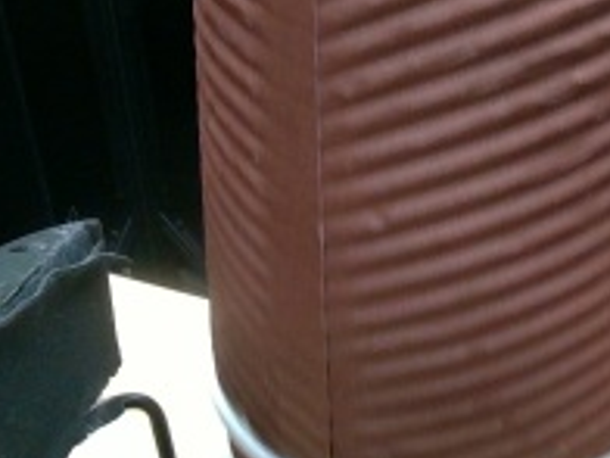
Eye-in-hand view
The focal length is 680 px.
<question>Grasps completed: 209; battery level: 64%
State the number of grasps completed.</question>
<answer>209 grasps</answer>
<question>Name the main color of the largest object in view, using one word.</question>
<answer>Brown</answer>
<question>Determine whether the spot at (443, 144) is positioned at a distance of less than 20 cm from the camera. Write 1 for yes and 0 for no.</question>
<answer>1</answer>
<question>How distant is the spot at (443, 144) from the spot at (222, 123)?</question>
<answer>3.0 cm.</answer>
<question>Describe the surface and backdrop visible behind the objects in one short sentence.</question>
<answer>There is a bright white surface with a very dark area beyond it.</answer>
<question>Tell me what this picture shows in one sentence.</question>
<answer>A large reddish-brown cylinder with a ribbed surface and a pale rim at its base fills much of the view, with a dark, rough-edged object and a thin dark curved piece at the lower left.</answer>
